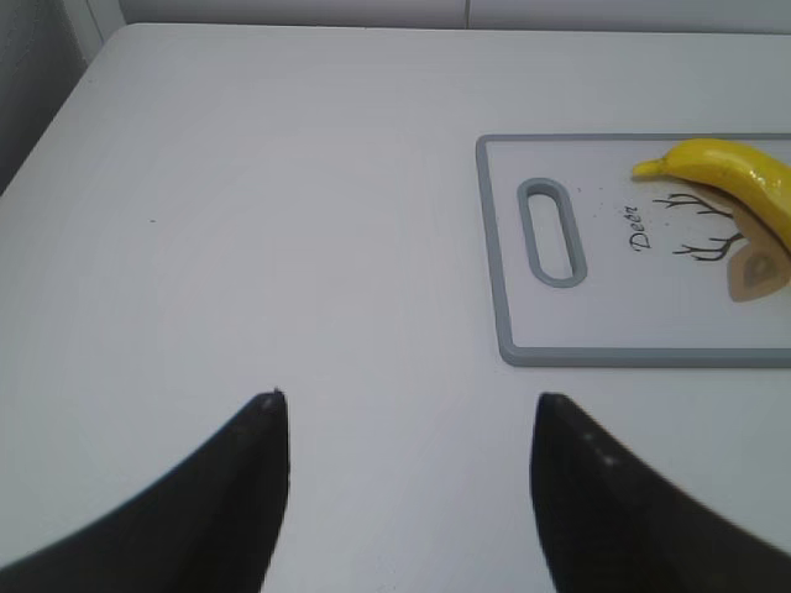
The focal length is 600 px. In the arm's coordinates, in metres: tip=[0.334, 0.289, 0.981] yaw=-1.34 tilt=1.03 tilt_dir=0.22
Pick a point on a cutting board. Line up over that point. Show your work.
Cutting board: pixel (519, 321)
Spot straight below the gripper: below the picture
Gap right in the picture ≈ 0.082 m
Gap up in the picture ≈ 0.178 m
Picture right, in the arm's axes = (cos(yaw), sin(yaw)) = (cos(-1.34), sin(-1.34)) = (0.229, -0.973)
Picture up, in the arm's axes = (-sin(yaw), cos(yaw)) = (0.973, 0.229)
Move = gap right * picture right + gap up * picture up = 0.082 * (0.229, -0.973) + 0.178 * (0.973, 0.229) = (0.192, -0.039) m
Target = tip + move = (0.334, 0.289) + (0.192, -0.039) = (0.526, 0.250) m
Distance to move = sqrt(0.192^2 + (-0.039)^2) = 0.196 m
Already lined up (within 0.02 m)? 0.196 >= 0.02, so no
